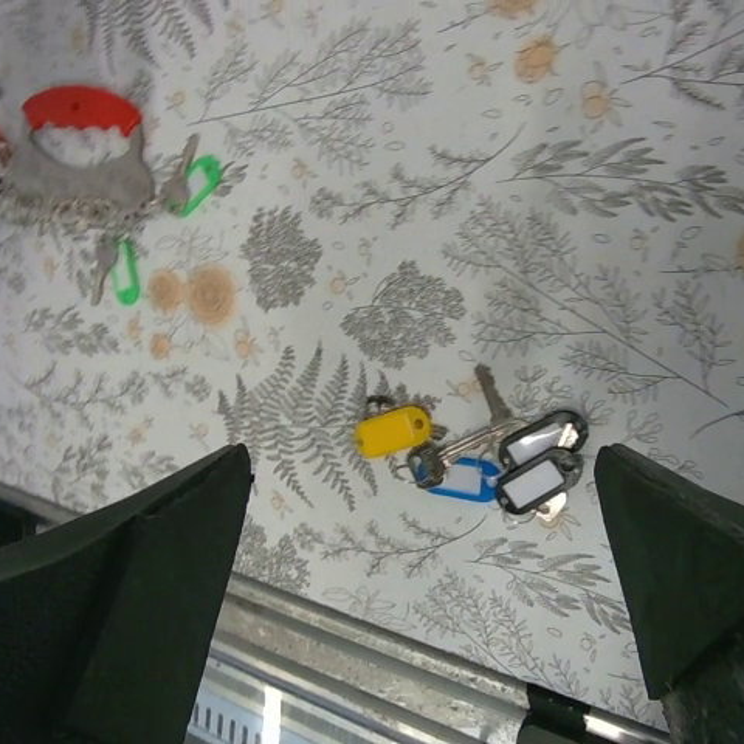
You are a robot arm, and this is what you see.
To guide a person at the camera from the yellow-tagged key at (x=399, y=430) to the bare silver key at (x=106, y=251), do I say go left or right?
[A] right [B] left
B

Measuring each object's horizontal distance from the right edge of the image, which is closer, the red curved clip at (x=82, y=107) or the yellow-tagged key at (x=399, y=430)?
[A] the yellow-tagged key [B] the red curved clip
A

To slide the red curved clip away from the centre of the photo, which side of it should you push on, right or left?
[A] left [B] right
B

Which way should the camera pan to bring the bare silver key at (x=106, y=251) to the centre of the view, left or right?
[A] left [B] right
A

